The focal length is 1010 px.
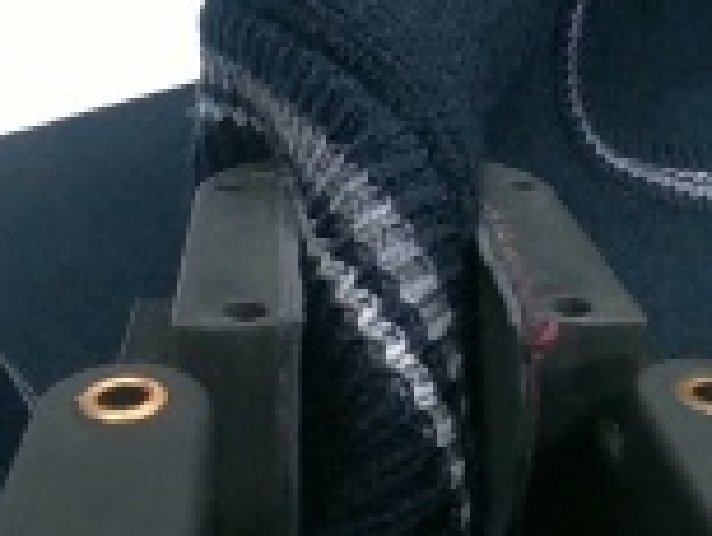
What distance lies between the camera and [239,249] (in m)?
0.098

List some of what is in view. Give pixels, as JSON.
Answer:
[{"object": "sweater", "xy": [379, 333]}]

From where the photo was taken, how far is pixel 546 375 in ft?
0.286

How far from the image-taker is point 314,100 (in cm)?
11.3

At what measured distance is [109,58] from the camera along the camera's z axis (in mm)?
284

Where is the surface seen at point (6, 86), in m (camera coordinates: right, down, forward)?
(-0.093, -0.048, 0.266)

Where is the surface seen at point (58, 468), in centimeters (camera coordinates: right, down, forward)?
(-2.1, 1.4, 7.0)

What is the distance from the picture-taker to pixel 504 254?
0.100 metres

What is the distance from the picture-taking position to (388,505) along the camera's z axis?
0.097 metres

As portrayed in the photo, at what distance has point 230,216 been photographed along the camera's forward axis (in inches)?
4.13

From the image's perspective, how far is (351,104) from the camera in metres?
0.110
